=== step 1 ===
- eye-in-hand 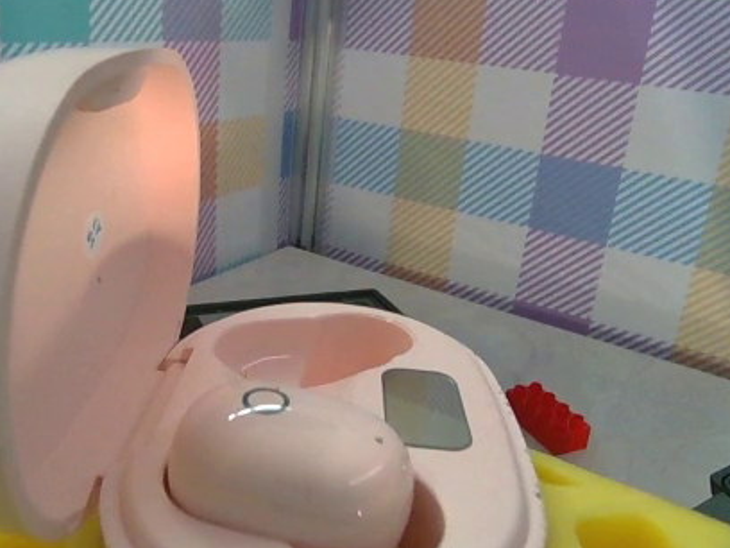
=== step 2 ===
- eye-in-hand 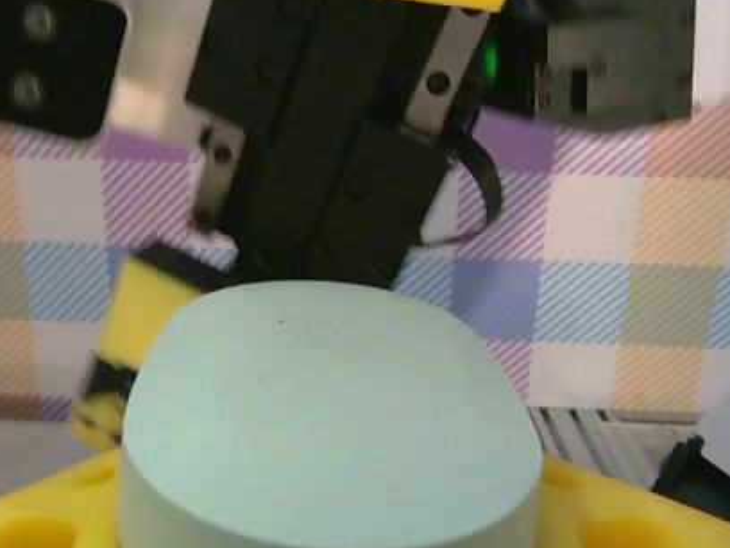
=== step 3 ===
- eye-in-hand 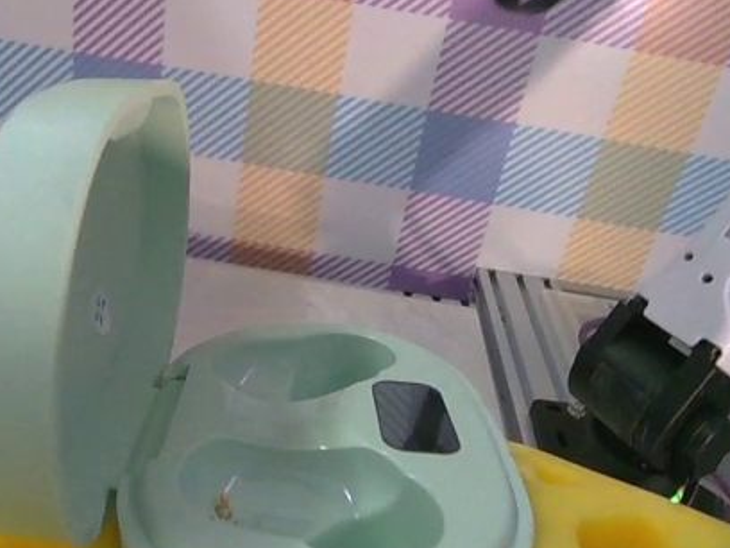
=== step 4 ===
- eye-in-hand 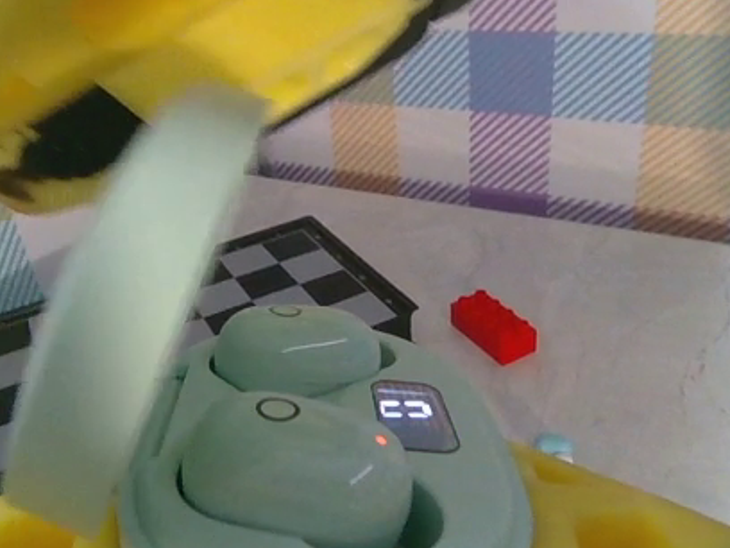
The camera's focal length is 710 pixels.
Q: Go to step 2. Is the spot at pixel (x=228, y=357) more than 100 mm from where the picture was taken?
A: no
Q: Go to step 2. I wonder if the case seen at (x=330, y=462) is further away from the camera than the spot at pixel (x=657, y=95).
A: no
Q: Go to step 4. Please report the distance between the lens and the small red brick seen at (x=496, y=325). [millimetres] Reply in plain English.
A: The small red brick seen at (x=496, y=325) has a depth from the camera of 521 mm.
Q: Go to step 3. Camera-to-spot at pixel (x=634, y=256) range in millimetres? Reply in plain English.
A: Along the camera's viewing axis, the spot at pixel (x=634, y=256) is 764 mm out.
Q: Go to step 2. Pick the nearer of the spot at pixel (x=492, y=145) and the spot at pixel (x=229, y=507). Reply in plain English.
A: The nearer to the camera, of the spot at pixel (x=492, y=145) and the spot at pixel (x=229, y=507), is the spot at pixel (x=229, y=507).
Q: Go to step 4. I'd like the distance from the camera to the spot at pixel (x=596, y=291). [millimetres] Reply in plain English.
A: Relative to the camera, the spot at pixel (x=596, y=291) sits at a depth of 590 mm.
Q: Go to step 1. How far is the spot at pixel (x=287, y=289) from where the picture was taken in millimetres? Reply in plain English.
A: Looking through the camera, the spot at pixel (x=287, y=289) is about 774 mm away.
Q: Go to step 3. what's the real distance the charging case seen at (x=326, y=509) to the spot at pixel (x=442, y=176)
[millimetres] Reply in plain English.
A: Taking depth into account, the charging case seen at (x=326, y=509) and the spot at pixel (x=442, y=176) are 668 mm apart.
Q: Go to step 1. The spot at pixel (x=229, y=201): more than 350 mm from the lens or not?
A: yes
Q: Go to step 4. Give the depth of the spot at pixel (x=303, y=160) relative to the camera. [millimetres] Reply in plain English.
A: The spot at pixel (x=303, y=160) lies at roughly 900 mm from the camera.
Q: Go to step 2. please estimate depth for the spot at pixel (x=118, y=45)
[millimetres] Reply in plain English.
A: Looking through the camera, the spot at pixel (x=118, y=45) is about 167 mm away.
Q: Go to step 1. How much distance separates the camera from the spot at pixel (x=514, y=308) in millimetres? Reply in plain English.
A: The distance between the camera and the spot at pixel (x=514, y=308) comes out to 862 mm.
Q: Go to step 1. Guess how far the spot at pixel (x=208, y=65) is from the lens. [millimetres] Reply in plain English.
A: The spot at pixel (x=208, y=65) sits 733 mm from the camera.
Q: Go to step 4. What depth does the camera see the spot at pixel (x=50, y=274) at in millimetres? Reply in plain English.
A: The spot at pixel (x=50, y=274) sits 670 mm from the camera.
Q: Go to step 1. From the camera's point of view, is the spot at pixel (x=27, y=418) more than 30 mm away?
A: yes
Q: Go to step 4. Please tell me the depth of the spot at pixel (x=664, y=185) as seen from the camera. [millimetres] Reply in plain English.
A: By my estimate, the spot at pixel (x=664, y=185) is 714 mm from the camera.
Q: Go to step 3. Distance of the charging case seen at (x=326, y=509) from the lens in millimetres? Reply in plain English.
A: The depth of the charging case seen at (x=326, y=509) is 68 mm.
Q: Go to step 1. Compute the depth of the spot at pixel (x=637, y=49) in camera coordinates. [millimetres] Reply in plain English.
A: In camera coordinates, the spot at pixel (x=637, y=49) has a depth of 717 mm.
